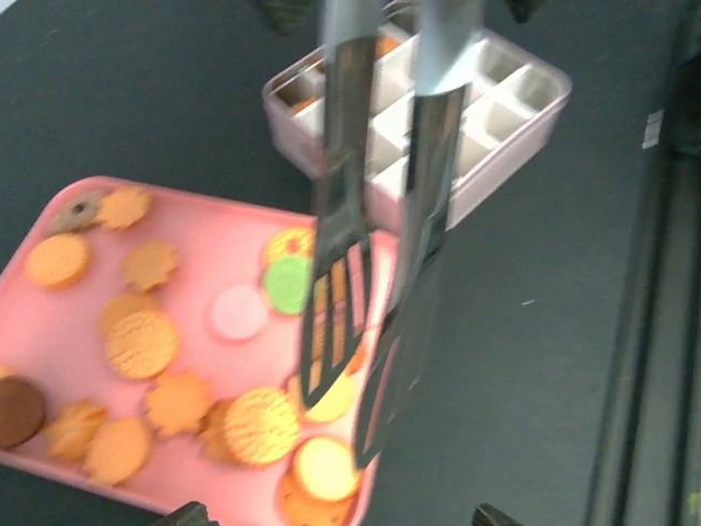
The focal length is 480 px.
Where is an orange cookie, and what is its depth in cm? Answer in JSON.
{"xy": [60, 256], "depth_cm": 36.6}
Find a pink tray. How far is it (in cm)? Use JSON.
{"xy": [31, 331], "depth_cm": 34.8}
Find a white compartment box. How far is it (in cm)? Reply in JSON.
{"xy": [518, 90], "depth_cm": 39.5}
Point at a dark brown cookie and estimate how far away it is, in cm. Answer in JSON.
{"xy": [6, 413], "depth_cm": 29.9}
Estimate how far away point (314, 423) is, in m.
0.301
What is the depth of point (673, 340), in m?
0.326
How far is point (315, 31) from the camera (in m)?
0.502
